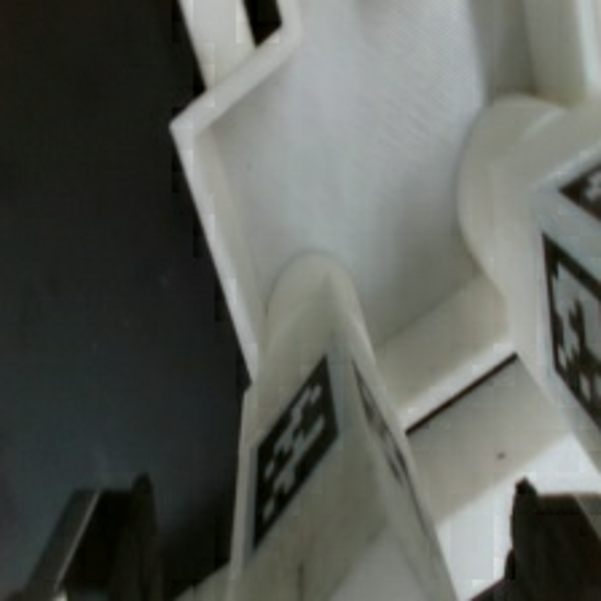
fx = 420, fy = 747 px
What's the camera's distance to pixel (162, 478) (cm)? 15.4 centimeters, roughly.
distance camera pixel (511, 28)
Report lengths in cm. Maybe 12.8 centimeters.
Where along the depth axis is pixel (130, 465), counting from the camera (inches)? Approximately 6.0 inches.
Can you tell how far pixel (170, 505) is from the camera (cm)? Close to 15.6 centimeters.
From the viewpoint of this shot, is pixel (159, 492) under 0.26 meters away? Yes.
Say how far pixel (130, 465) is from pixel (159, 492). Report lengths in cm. Around 1.2 centimeters.
